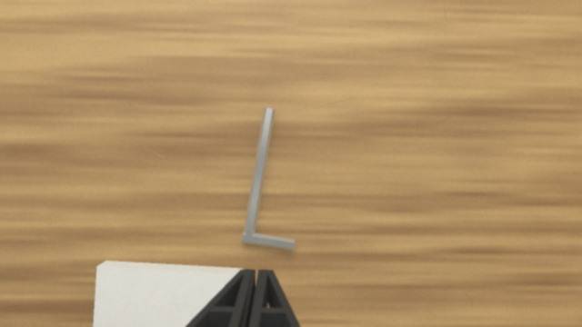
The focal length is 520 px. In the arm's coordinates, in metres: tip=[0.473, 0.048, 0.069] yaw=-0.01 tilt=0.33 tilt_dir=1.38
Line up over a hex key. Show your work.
Hex key: pixel (257, 191)
Spot straight below the gripper: (262, 239)
Offset right in the picture ≈ -0.002 m
Offset up in the picture ≈ 0.017 m
Picture right, in the arm's axes = (cos(yaw), sin(yaw)) = (cos(-0.01), sin(-0.01)) = (1.000, -0.010)
Picture up, in the arm's axes = (-sin(yaw), cos(yaw)) = (0.010, 1.000)
Move = offset right × picture right + offset up × picture up = -0.002 × (1.000, -0.010) + 0.017 × (0.010, 1.000) = (-0.002, 0.017) m
Goal = tip + move = (0.473, 0.048) + (-0.002, 0.017) = (0.471, 0.065) m
Distance to move = √((-0.002)² + 0.017²) = 0.017 m
Already lined up (within 0.02 m)? 0.017 < 0.02, so yes
